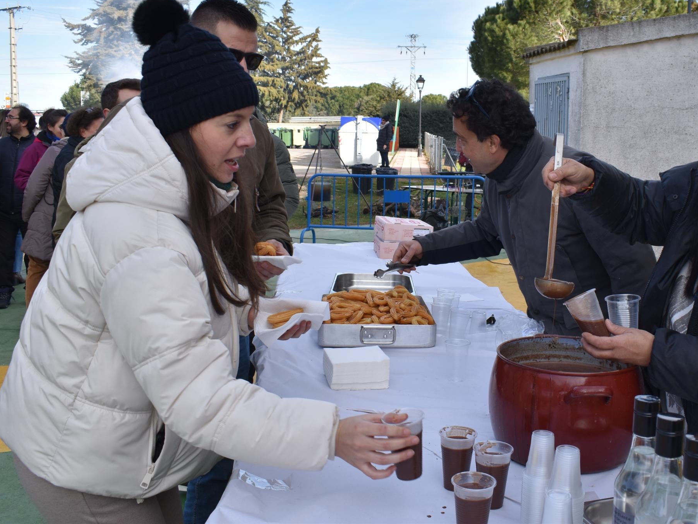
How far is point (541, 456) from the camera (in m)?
1.261
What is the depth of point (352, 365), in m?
2.088
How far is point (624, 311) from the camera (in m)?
1.790
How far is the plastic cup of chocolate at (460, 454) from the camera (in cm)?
143.5
